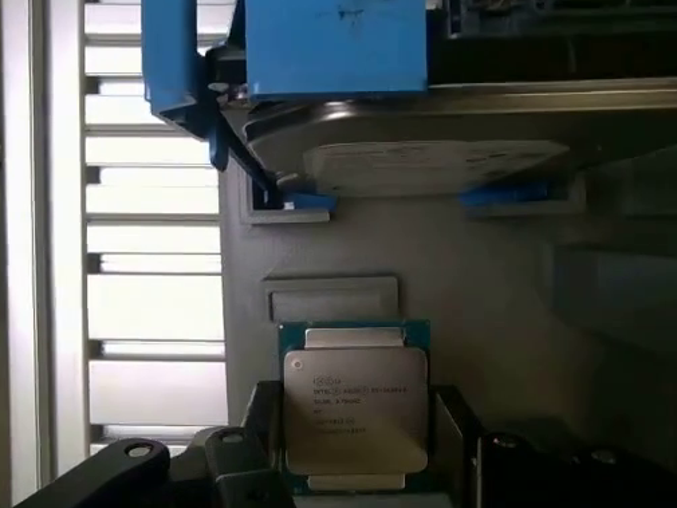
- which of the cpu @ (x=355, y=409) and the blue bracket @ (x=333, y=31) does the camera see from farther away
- the cpu
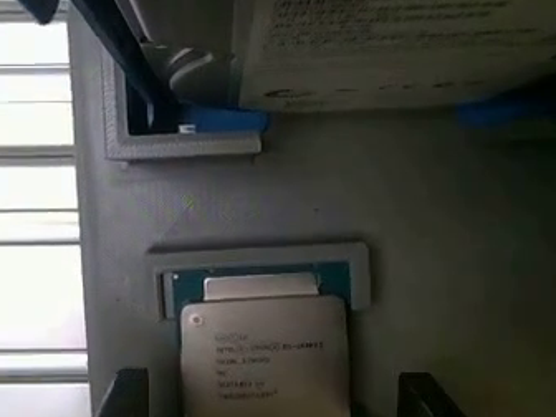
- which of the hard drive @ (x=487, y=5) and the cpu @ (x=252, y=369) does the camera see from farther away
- the cpu
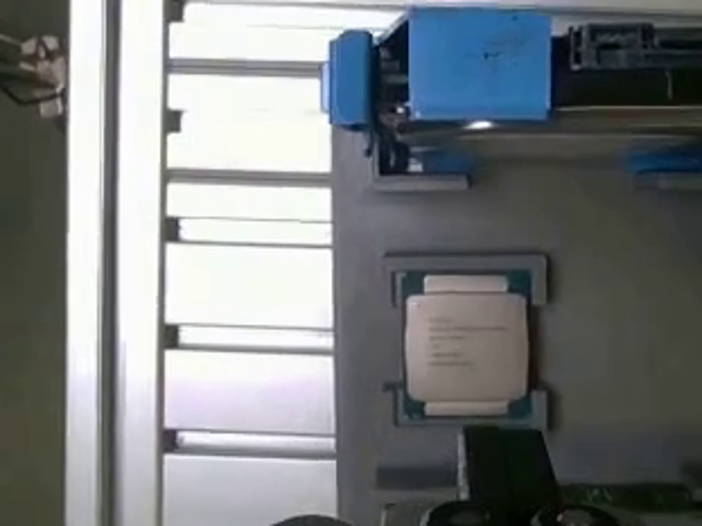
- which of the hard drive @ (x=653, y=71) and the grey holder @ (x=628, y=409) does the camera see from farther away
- the grey holder
